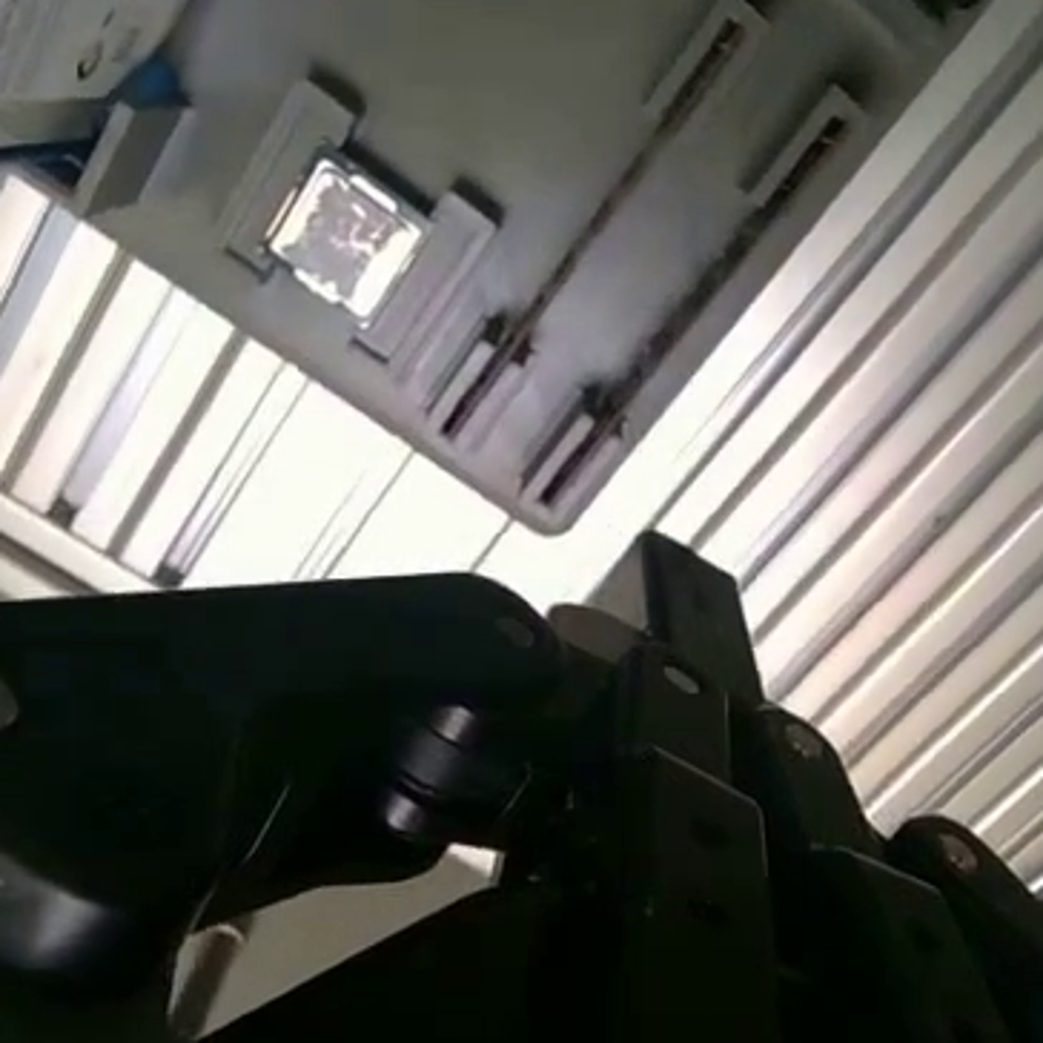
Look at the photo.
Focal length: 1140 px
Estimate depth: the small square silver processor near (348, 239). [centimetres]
31.7 cm.
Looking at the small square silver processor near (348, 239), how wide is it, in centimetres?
3.6 cm.
